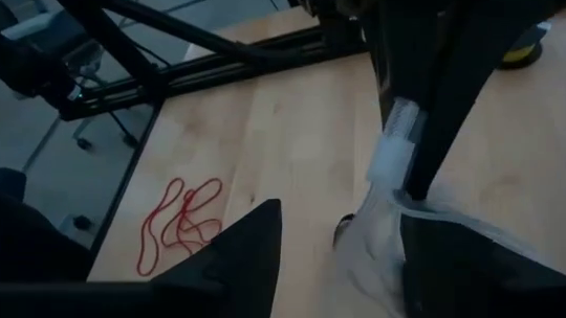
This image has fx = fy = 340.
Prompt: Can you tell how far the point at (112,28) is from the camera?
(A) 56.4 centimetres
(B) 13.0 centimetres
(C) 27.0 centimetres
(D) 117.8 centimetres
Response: A

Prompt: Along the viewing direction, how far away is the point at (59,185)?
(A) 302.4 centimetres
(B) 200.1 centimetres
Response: B

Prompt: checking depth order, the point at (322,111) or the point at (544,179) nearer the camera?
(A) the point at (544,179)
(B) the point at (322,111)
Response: A

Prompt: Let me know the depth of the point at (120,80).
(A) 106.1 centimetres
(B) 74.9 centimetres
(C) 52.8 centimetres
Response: B

